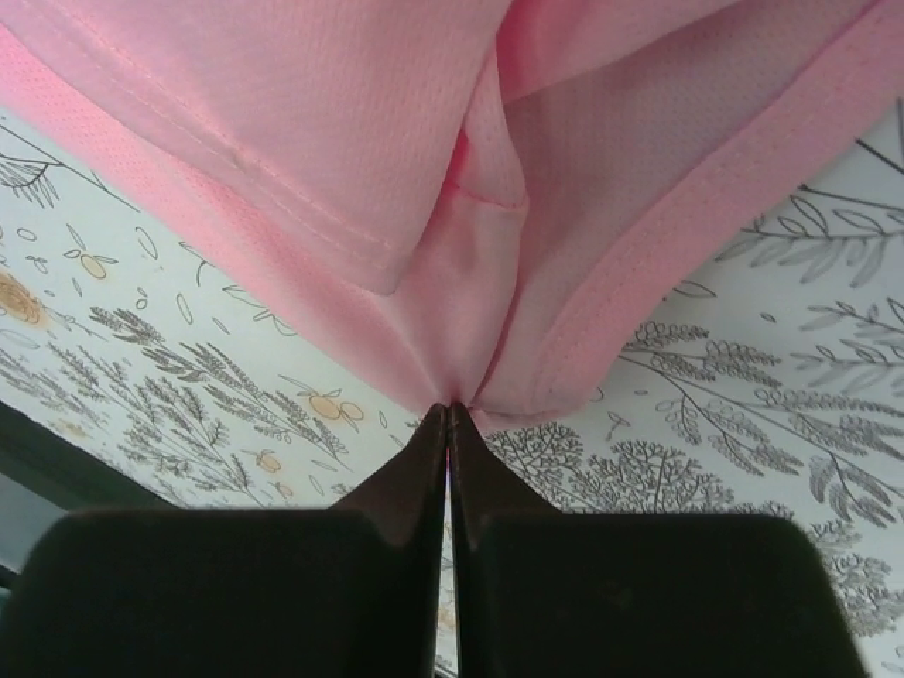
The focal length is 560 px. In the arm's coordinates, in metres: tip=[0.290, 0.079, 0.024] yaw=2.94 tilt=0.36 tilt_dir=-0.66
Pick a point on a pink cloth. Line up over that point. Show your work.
Pink cloth: at (462, 189)
Where the gripper would land: (461, 386)
Error right in the image ≈ 0.005 m
Error up in the image ≈ 0.066 m
Image right, in the arm's axes = (cos(yaw), sin(yaw)) = (cos(2.94), sin(2.94)) = (-0.980, 0.200)
Image up, in the arm's axes = (-sin(yaw), cos(yaw)) = (-0.200, -0.980)
Move = error right × image right + error up × image up = 0.005 × (-0.980, 0.200) + 0.066 × (-0.200, -0.980) = (-0.018, -0.064) m
Target = tip + move = (0.290, 0.079) + (-0.018, -0.064) = (0.272, 0.015) m
Distance to move = √((-0.018)² + (-0.064)²) = 0.066 m
Lined up to begin with (within 0.02 m)? 0.066 ≥ 0.02, so no
